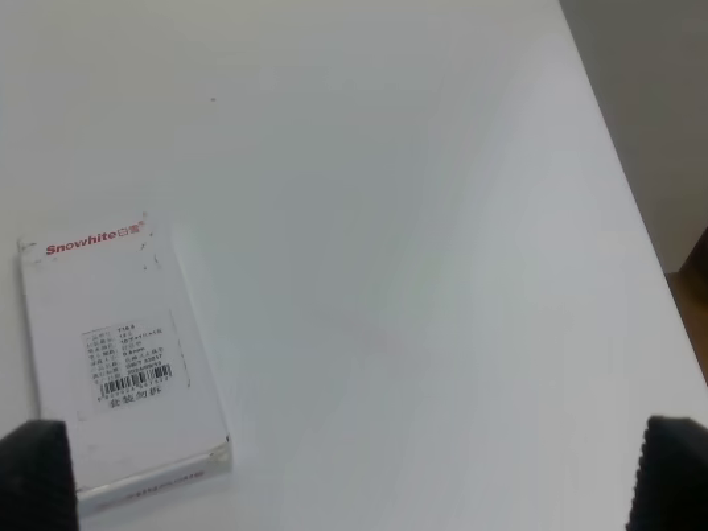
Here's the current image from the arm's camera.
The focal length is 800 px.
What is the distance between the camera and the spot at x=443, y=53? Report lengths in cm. 54.8 cm.
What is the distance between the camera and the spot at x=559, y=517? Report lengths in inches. It's about 14.0 in away.
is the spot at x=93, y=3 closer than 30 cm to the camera No
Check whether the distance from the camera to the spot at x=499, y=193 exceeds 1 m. No
